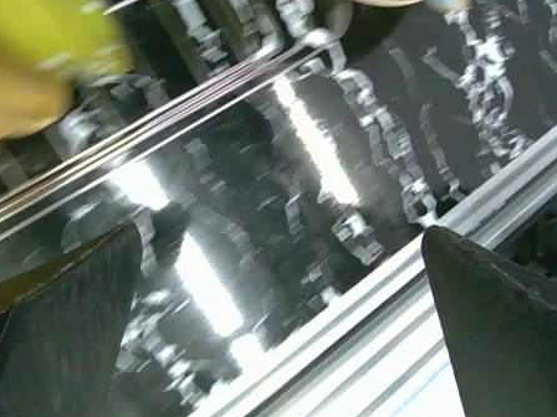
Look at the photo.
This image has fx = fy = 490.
1. Does the gap between the lens and point x=101, y=128 exceed 16 cm?
yep
2. Does the gap between the lens and point x=287, y=6 exceed 20 cm?
yep
3. Does the gap between the lens and point x=453, y=50 exceed 20 cm?
yep
4. Does the gap between the lens and point x=492, y=134 exceed 20 cm?
yep
